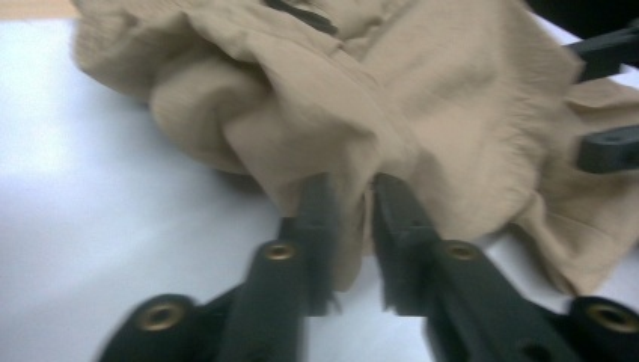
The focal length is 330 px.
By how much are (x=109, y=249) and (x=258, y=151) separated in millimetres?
93

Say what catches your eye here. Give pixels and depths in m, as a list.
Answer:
- tan garment (422, 97): 0.144 m

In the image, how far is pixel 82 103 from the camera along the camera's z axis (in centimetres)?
20.1

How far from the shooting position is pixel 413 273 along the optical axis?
0.07m

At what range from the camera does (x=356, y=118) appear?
3.84 inches

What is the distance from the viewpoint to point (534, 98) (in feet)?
0.53

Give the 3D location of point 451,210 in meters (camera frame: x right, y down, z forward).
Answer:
(0.059, 0.013, 0.143)

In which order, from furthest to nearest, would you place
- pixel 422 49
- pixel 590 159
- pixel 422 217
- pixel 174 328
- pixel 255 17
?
1. pixel 422 49
2. pixel 590 159
3. pixel 255 17
4. pixel 422 217
5. pixel 174 328

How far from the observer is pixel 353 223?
9.9cm

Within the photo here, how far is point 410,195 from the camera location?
90mm

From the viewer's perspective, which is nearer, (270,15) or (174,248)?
(270,15)

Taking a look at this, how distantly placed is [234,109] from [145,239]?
0.274 ft

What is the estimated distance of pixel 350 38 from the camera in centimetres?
28.0

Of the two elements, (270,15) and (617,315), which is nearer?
(617,315)

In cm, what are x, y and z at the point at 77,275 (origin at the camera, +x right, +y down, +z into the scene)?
(-10.3, 4.1, 13.8)

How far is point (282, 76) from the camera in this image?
96 millimetres

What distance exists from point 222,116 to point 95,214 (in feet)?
0.30

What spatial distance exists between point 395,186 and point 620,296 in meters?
0.19
